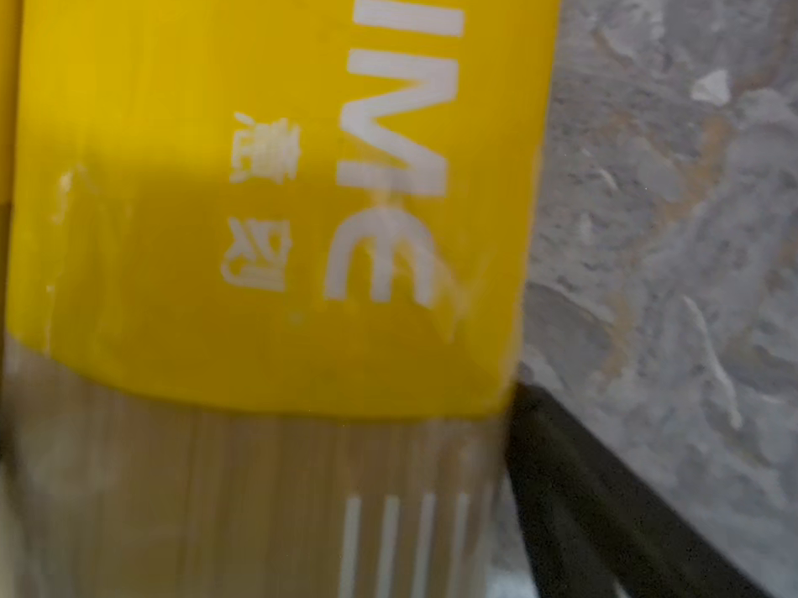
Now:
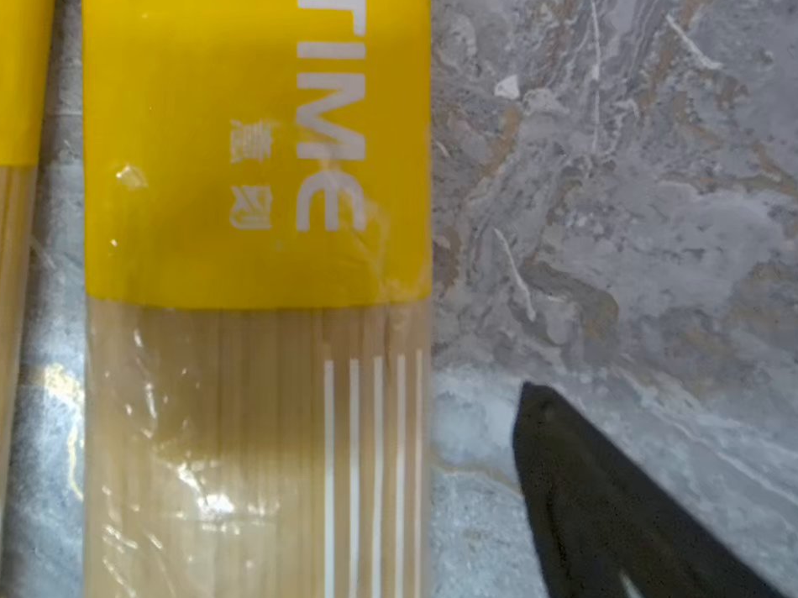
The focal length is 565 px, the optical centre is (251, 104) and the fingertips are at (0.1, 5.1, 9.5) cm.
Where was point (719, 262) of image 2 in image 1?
out of view
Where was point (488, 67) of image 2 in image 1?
[682, 57]
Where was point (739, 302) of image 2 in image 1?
out of view
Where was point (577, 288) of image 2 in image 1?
out of view
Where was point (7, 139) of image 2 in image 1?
out of view
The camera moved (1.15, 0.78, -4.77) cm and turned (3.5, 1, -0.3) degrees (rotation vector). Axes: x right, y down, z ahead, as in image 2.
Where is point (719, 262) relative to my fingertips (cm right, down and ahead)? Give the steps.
Match in image 1: out of view, so can't triangulate
Depth by eye ≈ 14.1 cm
Right of the camera ≈ 11.8 cm
Down from the camera ≈ 3.7 cm
Offset = (right, down, depth) - fingertips = (11.8, 3.7, 14.1) - (0.1, 5.1, 9.5) = (11.7, -1.4, 4.6) cm
Between the fingers? no
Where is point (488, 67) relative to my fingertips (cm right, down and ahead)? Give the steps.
Match in image 1: (682, 57)
Lens distortion: small
Corrected for the turn = (682, 57) rotated by (-3.5, -1, 0.3) degrees = (665, 94)
Disparity in x = 665 - 488 = 177 px
Pixels from centre = 665 - 251 = 414 px
Depth = (focal length * move right - pixels from centre * move ahead) / disparity = (565 * 1.15 - 414 * (-4.77)) / 177 = (649.75 - (-1974.78)) / 177 = 2624.53 / 177 = 14.8 cm
Right of the camera = (x - centre x) * depth / focal length = (488 - 251) * 14.8 / 565 = 6.2 cm
Down from the camera = (y - centre y) * depth / focal length = (67 - 104) * 14.8 / 565 = -1.0 cm
Offset = (right, down, depth) - fingertips = (6.2, -1.0, 14.8) - (0.1, 5.1, 9.5) = (6.1, -6.1, 5.3) cm
Between the fingers? no
